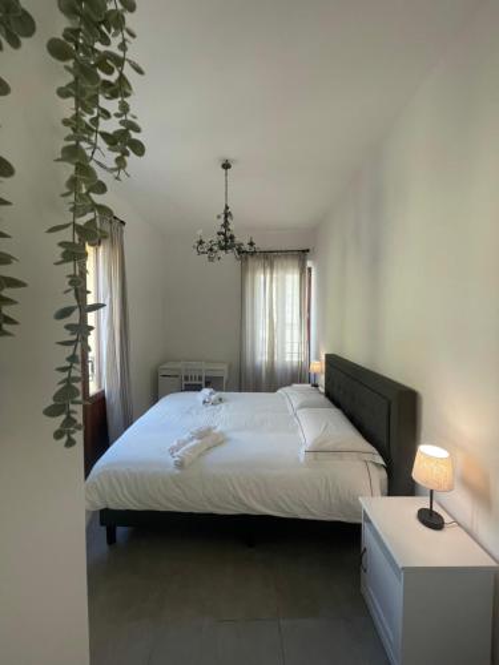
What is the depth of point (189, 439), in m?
2.367
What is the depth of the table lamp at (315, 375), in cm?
418.0
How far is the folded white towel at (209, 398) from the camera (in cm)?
351.6
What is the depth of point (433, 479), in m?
1.472
